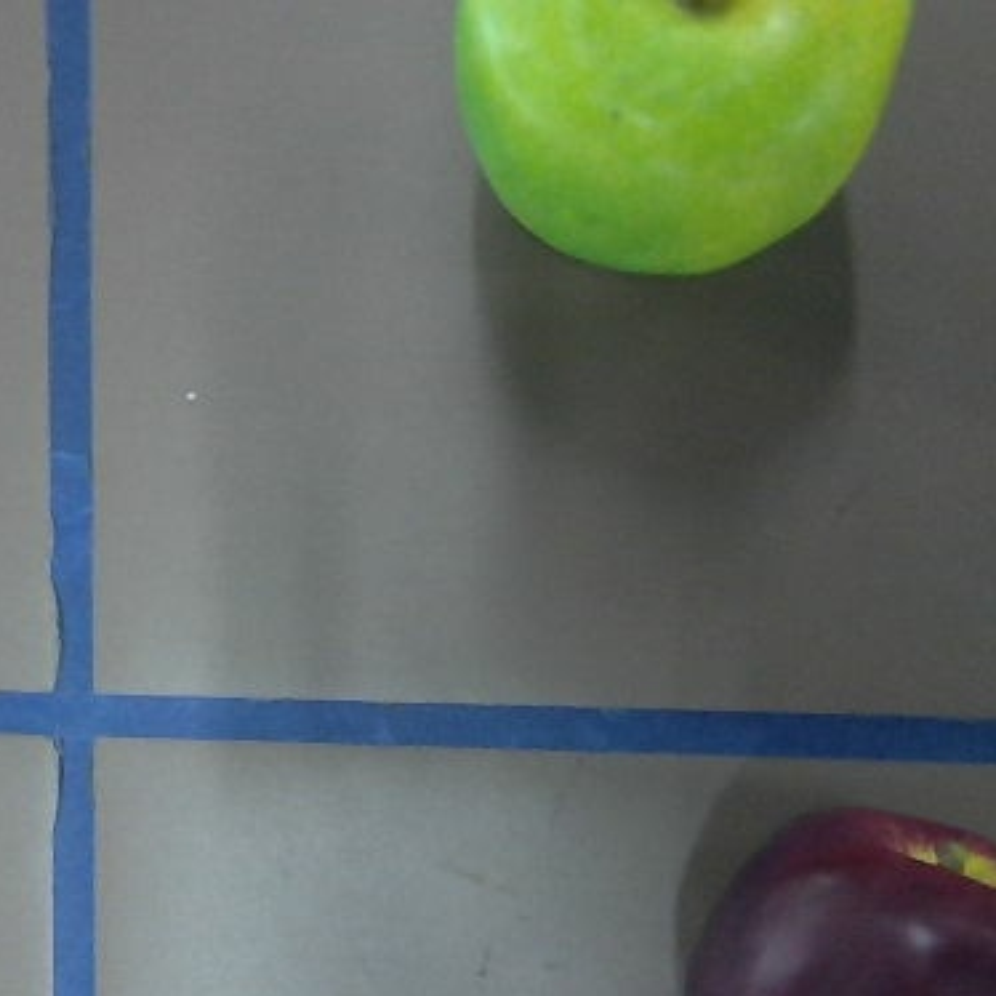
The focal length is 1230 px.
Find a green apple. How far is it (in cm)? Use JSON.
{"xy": [656, 134], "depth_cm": 20.3}
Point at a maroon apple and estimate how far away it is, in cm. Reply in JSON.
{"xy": [880, 930], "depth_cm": 21.4}
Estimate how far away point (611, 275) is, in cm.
26.8
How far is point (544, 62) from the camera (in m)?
0.205
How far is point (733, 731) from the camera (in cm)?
27.3
